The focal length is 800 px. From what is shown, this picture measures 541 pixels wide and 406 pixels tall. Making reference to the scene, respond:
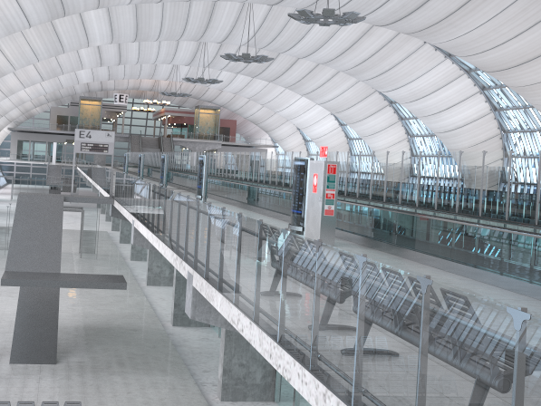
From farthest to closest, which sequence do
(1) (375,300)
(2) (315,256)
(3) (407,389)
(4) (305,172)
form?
1. (4) (305,172)
2. (2) (315,256)
3. (1) (375,300)
4. (3) (407,389)

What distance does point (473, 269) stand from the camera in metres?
13.4

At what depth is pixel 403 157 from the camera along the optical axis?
20.1 meters

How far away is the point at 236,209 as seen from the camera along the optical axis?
2847cm

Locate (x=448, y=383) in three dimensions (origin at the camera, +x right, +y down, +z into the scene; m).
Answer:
(0.93, 0.95, 4.36)

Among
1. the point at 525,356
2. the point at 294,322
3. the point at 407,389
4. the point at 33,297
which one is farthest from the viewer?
the point at 33,297

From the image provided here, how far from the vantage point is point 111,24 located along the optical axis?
60756mm

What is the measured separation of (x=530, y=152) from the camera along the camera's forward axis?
1482 centimetres

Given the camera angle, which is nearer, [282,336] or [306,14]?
[282,336]

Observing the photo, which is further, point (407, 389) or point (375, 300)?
point (375, 300)

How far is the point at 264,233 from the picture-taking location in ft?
26.9

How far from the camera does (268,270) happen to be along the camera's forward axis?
26.1 feet

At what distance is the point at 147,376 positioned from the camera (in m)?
24.5

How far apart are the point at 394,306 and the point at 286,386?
1780cm

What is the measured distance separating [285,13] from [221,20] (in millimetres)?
5104

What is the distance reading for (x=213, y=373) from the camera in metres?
25.7

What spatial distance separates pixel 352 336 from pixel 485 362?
177cm

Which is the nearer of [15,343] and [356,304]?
[356,304]

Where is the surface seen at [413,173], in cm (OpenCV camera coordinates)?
(342, -71, 1950)

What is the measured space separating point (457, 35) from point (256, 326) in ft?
151

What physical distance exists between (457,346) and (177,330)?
28.2m

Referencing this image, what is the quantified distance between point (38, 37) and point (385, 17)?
86.3ft

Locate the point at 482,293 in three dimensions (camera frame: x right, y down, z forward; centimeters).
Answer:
(304, 129, 1186)
